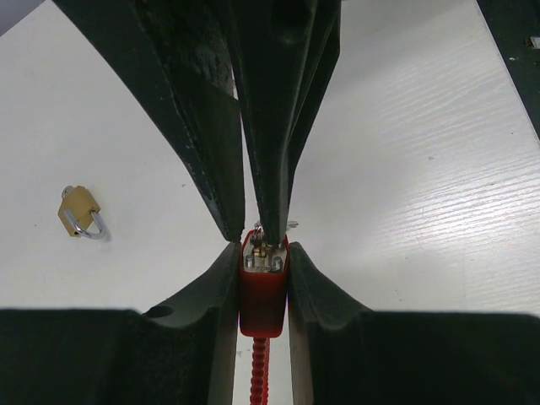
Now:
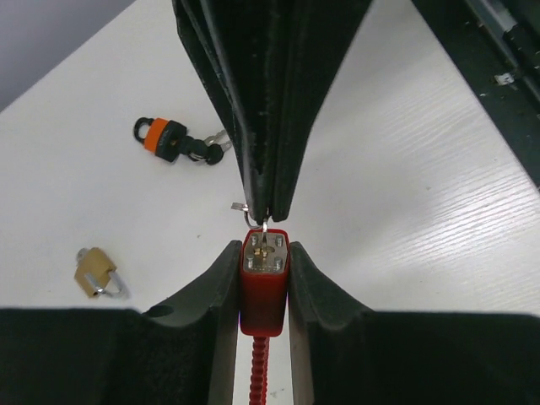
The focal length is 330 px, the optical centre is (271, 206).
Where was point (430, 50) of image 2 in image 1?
[460, 0]
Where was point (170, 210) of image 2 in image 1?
[158, 155]
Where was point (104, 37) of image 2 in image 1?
out of view
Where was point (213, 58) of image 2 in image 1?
moved
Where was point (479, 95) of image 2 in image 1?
[507, 59]
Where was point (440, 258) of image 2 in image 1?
[431, 235]
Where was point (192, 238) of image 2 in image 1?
[177, 186]
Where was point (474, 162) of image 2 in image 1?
[487, 134]
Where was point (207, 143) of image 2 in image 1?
hidden
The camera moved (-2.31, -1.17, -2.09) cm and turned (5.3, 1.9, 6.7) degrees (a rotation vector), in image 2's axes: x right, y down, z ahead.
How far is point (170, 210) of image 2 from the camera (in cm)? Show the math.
Match in image 1: (158, 155)
Lens distortion: small
Corrected for the turn = (158, 155) rotated by (-5.3, -1.9, -6.7) degrees = (143, 200)
Shift in x = 143 − 170 = -27 px
Pixels from centre = 143 − 271 = -128 px
Depth = (focal length × move right − pixels from centre × move ahead) ÷ shift = (330 × (-2.31) − (-128) × (-2.09)) ÷ (-27) = (-762.3 − 267.52) ÷ (-27) = -1029.82 ÷ (-27) = 38.1 cm
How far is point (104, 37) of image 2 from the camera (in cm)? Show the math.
Match in image 1: out of view, so can't triangulate
Estimated depth ≈ 47.8 cm
